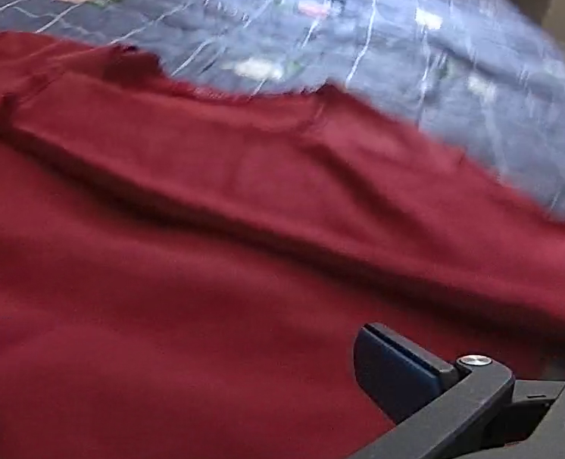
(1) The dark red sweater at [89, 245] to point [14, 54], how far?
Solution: 0.228 m
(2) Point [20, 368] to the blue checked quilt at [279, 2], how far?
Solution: 0.627 m
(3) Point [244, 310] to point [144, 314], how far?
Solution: 0.040 m
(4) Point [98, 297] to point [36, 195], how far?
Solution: 0.076 m
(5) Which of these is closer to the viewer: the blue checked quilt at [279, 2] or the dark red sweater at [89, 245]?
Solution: The dark red sweater
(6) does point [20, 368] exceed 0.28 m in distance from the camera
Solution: No
